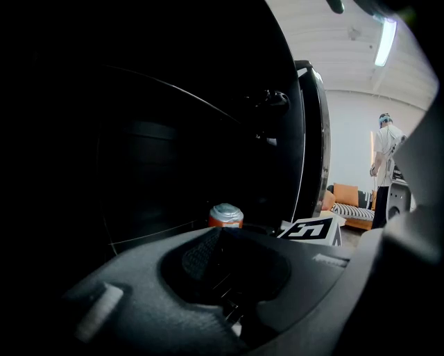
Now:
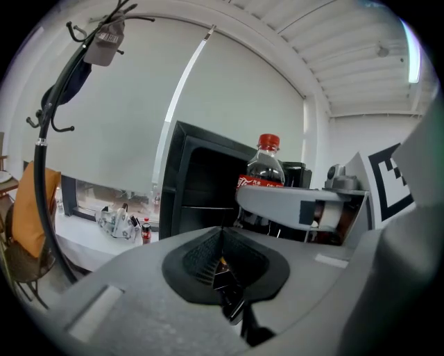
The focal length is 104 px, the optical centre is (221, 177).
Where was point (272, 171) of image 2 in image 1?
moved
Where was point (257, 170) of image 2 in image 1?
moved
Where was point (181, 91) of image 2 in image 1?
out of view
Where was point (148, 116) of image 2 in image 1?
out of view
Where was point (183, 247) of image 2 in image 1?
on the gripper
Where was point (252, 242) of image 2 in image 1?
on the gripper
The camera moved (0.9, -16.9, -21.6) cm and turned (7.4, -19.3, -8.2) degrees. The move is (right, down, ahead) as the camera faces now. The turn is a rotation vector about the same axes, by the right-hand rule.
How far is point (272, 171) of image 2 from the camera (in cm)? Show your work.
Same point in image 1: it moved, so can't triangulate
Depth ≈ 11.7 cm
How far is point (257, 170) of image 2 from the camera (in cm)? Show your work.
Same point in image 1: it moved, so can't triangulate
Depth ≈ 12.2 cm
